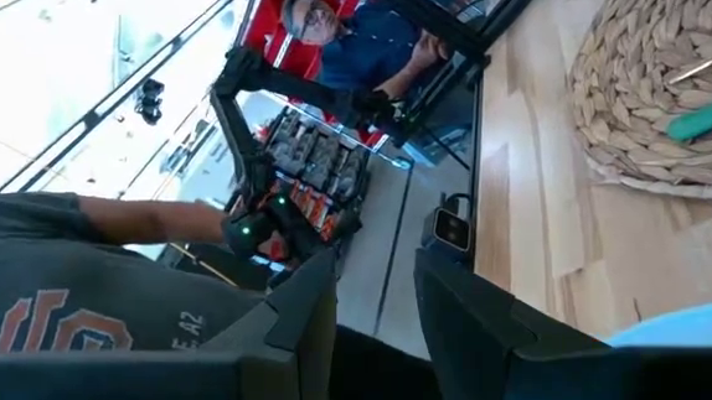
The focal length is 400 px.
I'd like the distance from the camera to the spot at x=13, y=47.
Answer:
262.6 cm.
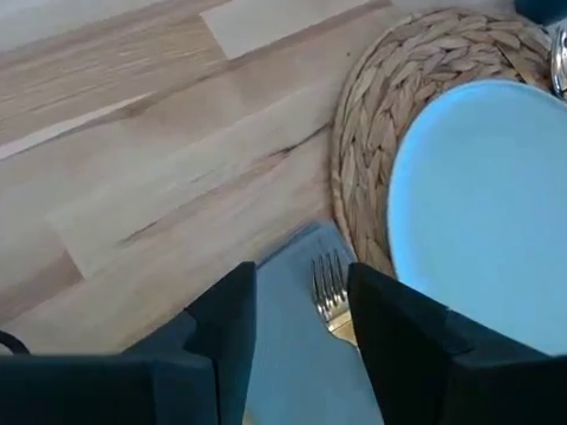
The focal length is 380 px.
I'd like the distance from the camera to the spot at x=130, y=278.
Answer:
23.9 cm.
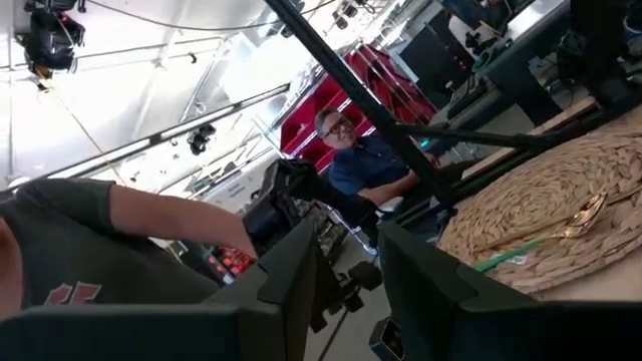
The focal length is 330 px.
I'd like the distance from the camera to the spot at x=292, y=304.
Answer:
6.3 cm.
